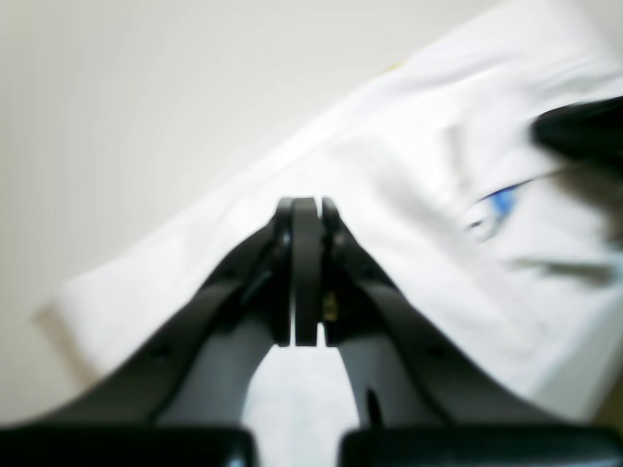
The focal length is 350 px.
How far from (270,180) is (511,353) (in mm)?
182

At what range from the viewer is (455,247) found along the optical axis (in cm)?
22.7

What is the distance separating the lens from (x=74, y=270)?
18.5cm

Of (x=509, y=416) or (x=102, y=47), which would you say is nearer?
(x=509, y=416)

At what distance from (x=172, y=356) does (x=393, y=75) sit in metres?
0.241

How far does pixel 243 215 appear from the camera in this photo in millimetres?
207

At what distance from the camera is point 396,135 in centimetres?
23.6

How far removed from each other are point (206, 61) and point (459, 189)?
18.3 cm

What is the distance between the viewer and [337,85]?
236 mm

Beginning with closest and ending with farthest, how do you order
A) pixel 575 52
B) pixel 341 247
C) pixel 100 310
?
1. pixel 341 247
2. pixel 100 310
3. pixel 575 52

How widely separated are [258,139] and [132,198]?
8.1 cm

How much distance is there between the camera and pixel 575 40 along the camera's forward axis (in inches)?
11.47

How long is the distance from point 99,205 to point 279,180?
0.335ft

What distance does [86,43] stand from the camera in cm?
21.1

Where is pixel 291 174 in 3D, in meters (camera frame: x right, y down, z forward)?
(-0.013, -0.036, 0.217)

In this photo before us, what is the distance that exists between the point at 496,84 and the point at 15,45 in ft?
1.042

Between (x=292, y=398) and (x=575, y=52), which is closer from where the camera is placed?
(x=292, y=398)

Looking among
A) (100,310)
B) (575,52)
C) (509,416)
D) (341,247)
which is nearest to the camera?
(509,416)

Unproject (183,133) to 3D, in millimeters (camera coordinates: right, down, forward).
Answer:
(-76, -60, 210)

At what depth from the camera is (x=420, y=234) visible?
0.224 meters

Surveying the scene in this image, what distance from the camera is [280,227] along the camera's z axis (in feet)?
0.348

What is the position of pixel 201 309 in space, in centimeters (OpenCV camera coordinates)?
(-2.4, 1.6, 7.5)

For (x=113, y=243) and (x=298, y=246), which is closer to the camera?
(x=298, y=246)
